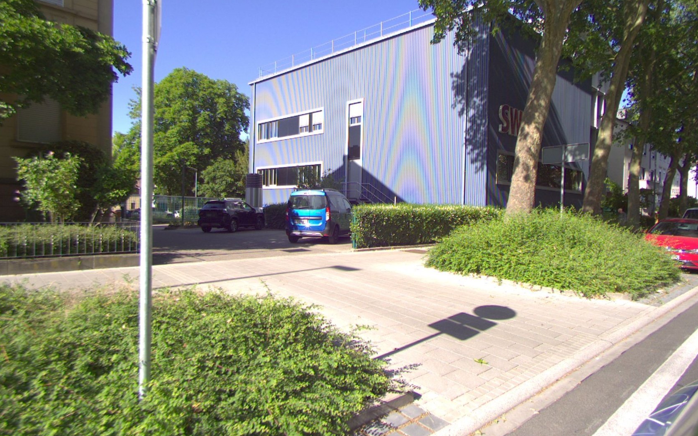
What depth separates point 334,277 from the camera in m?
7.71

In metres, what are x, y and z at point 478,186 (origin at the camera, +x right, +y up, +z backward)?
(7.15, 1.69, -23.21)

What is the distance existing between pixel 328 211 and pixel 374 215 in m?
1.75

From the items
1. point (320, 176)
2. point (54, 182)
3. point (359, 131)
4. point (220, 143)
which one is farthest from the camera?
point (220, 143)

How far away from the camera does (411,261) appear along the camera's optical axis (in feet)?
33.6

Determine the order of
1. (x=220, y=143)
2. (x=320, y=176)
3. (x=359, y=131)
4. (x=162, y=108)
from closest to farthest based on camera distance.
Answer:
1. (x=162, y=108)
2. (x=320, y=176)
3. (x=359, y=131)
4. (x=220, y=143)

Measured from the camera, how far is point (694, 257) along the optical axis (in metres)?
11.4

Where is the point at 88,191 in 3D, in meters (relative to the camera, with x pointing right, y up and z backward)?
(-6.36, 0.62, -9.76)

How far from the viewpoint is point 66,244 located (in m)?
7.14

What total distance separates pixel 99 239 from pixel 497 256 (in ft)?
25.8

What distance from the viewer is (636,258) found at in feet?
28.4

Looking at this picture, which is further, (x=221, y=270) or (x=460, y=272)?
(x=460, y=272)

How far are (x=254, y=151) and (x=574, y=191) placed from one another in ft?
86.4

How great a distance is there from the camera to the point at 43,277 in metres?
6.35

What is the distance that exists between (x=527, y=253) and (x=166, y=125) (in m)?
49.5

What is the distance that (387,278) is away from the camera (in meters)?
7.91

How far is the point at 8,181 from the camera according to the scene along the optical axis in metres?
9.81

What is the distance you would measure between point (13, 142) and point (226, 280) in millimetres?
7551

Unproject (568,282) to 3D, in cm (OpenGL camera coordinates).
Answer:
(400, -114, -774)

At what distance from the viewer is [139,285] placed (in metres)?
6.14

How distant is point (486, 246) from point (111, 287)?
22.9 ft

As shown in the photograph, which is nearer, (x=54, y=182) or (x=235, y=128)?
(x=54, y=182)

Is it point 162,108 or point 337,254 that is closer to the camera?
point 162,108
